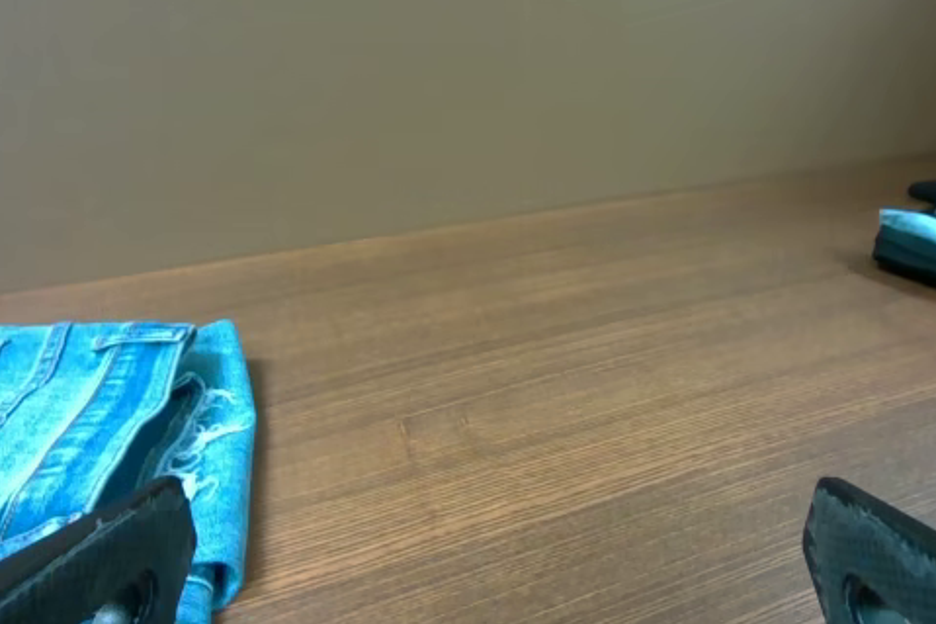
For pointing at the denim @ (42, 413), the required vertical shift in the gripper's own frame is down.
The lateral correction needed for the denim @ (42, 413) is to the left.
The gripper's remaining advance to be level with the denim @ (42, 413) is 178 mm.
